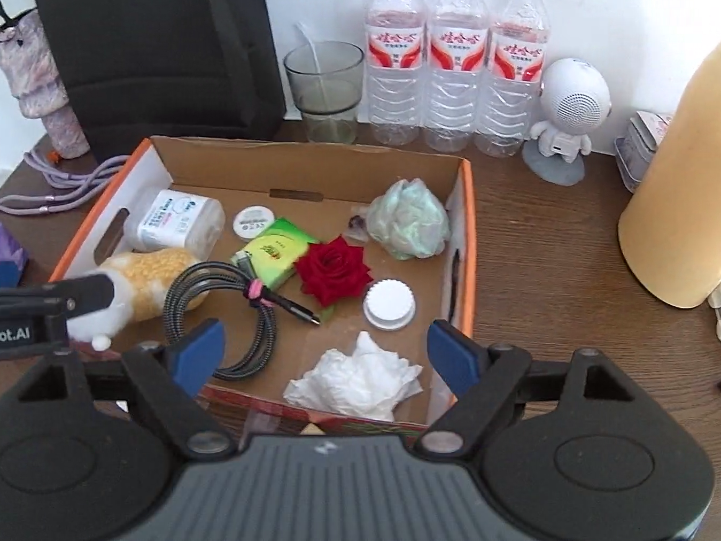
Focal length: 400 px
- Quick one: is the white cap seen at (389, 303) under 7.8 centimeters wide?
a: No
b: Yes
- b
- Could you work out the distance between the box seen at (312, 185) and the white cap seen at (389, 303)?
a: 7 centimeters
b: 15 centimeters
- b
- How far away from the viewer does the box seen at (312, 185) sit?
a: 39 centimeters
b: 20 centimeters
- a
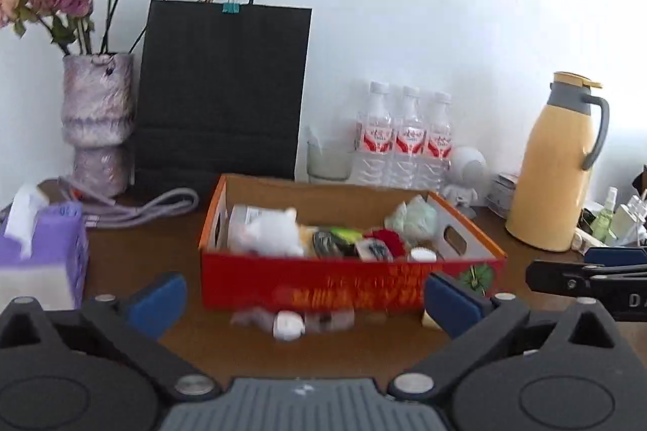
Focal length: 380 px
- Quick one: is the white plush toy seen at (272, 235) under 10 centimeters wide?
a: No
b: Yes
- b
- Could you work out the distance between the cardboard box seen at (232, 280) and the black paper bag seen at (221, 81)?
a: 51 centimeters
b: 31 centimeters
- b
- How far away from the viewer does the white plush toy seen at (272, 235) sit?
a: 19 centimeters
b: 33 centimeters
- b
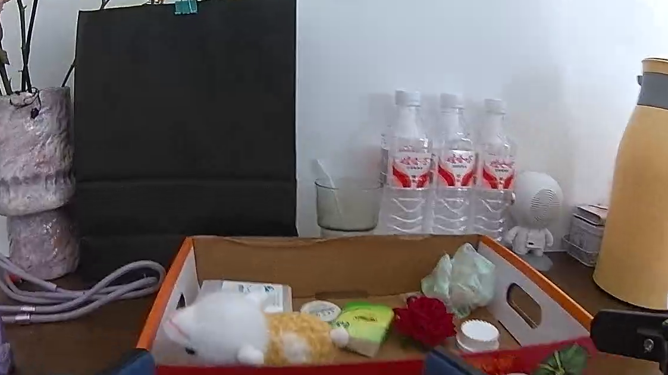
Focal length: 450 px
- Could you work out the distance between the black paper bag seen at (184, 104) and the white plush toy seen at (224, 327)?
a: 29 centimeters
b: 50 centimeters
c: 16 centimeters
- a
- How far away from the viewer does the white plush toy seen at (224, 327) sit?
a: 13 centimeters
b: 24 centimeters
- b
